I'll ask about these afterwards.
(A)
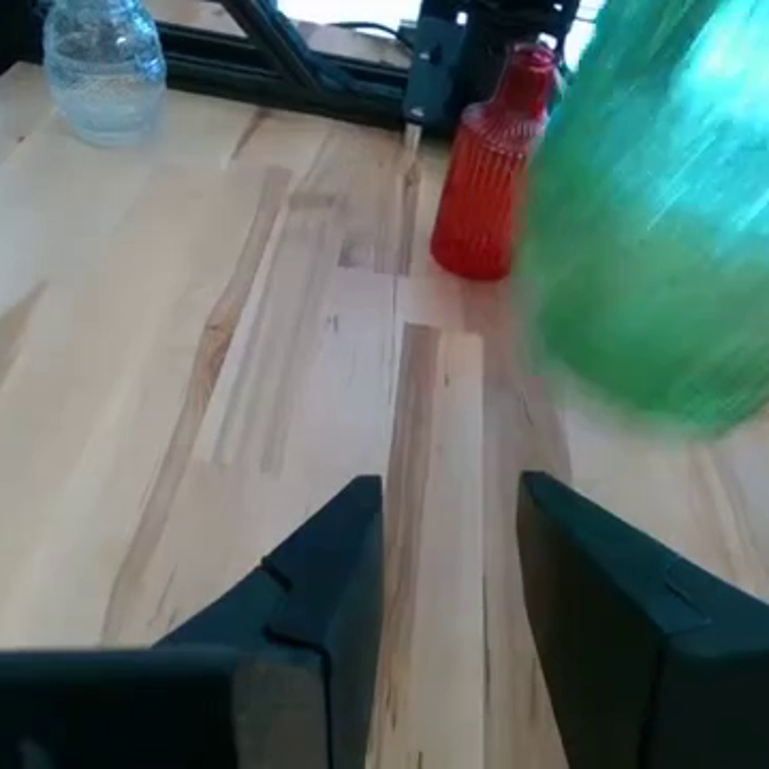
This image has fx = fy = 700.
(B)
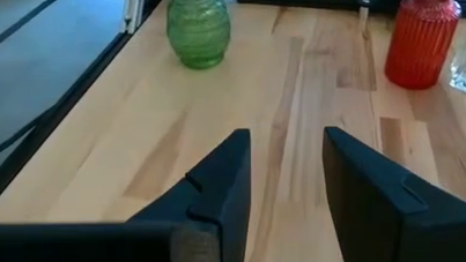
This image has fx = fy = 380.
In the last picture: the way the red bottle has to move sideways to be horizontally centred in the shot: left.
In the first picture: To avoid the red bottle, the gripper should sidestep left.
